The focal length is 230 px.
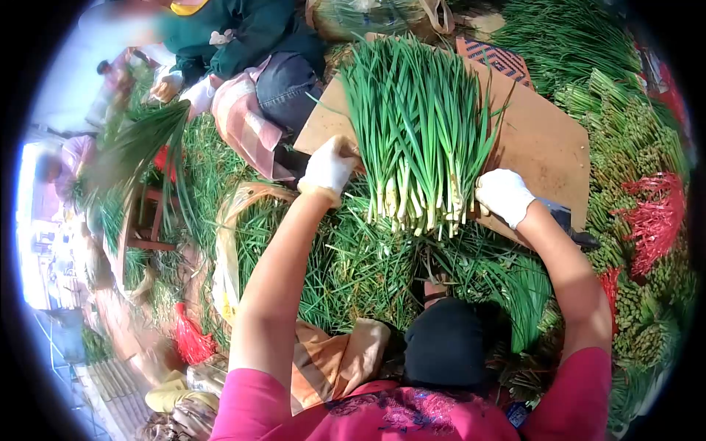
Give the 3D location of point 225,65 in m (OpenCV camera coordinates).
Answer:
(-0.327, -0.375, 0.374)

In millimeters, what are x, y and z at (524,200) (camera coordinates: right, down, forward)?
(235, -30, 263)

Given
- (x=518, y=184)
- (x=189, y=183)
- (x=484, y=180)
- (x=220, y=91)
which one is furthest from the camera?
(x=189, y=183)

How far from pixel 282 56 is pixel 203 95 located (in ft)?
0.739

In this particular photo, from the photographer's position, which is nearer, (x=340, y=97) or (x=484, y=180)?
(x=484, y=180)

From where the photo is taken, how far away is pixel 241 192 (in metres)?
0.715

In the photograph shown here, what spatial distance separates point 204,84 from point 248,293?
20.71 inches

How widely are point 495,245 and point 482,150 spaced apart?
0.349 m

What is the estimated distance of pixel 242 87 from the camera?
1.292 ft

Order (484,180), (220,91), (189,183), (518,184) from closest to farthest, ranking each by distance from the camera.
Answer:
(518,184)
(484,180)
(220,91)
(189,183)

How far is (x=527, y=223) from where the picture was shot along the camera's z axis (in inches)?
9.99

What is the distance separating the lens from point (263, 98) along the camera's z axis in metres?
0.406

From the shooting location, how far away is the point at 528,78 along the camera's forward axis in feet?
1.595

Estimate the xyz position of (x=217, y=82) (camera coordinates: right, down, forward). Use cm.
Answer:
(-36.3, -35.1, 40.1)

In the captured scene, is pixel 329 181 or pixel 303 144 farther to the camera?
pixel 303 144

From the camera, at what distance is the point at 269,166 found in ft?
1.838

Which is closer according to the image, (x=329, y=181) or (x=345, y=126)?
(x=329, y=181)

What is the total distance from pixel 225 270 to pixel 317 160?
2.021 feet

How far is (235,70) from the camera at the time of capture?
1.318 feet

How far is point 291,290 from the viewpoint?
28.2cm

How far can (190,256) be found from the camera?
938 mm

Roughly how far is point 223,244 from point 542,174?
37.17 inches

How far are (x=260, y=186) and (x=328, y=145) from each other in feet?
1.531
